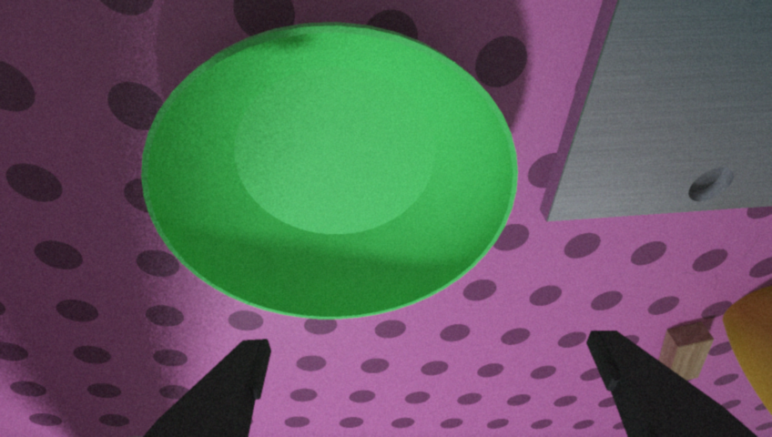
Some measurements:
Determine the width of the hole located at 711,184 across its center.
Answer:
about 2 cm
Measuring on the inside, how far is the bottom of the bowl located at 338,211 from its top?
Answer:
about 3 cm
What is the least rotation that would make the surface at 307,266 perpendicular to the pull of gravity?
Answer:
about 47°
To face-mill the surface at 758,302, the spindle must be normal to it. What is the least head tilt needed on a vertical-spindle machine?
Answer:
about 72°
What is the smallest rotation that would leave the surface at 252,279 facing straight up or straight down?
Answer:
about 63°
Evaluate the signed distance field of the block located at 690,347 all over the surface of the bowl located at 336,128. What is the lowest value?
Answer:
about 22 cm
